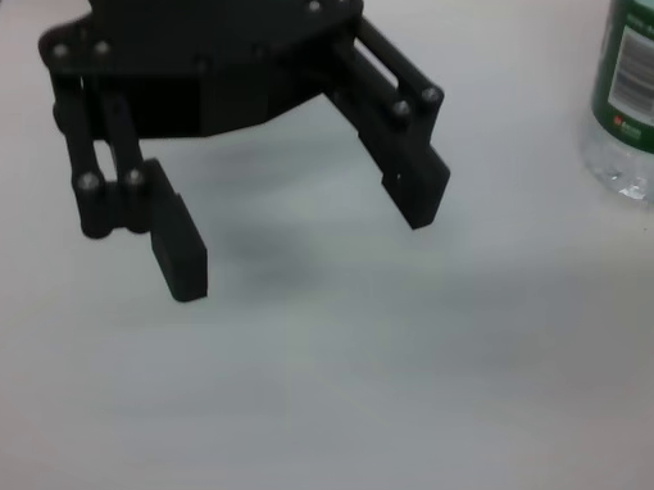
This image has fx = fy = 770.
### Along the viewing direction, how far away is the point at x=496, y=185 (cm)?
31.9 cm

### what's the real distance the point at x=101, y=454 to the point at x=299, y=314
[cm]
8.3 cm

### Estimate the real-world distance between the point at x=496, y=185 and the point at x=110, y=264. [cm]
15.8 cm

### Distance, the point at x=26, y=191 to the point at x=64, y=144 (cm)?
3.2 cm

